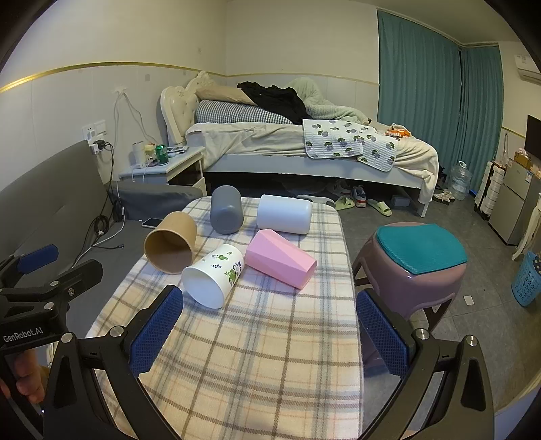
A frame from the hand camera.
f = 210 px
If this photo were rotated a quarter turn clockwise, which part would the teal cushion at (416, 264) end up in, bottom or top?
Answer:
bottom
If the brown paper cup at (172, 246) slid steadily leftward across the picture while the pink faceted cup at (280, 259) stayed put, would their side-to-side gap shrink at first?
Answer:
no
If the arm must grab whichever item is horizontally nearer the right edge of the image, which does it take, the brown paper cup at (172, 246) or the plain white cup at (284, 214)?
Answer:
the plain white cup
A rangefinder aimed at the brown paper cup at (172, 246) accidentally measured the white cactus-print cup at (214, 274) instead. Is the resulting reading for the brown paper cup at (172, 246) too high or too low?
Answer:
too low
Advising a photographer using on-camera flash on two matching objects: which risks being overexposed, the white cactus-print cup at (214, 274) or the grey cup at (225, 210)?
Answer:
the white cactus-print cup
If the wrist turned the camera toward the teal cushion at (416, 264), would it be turning left or right?
Answer:
right
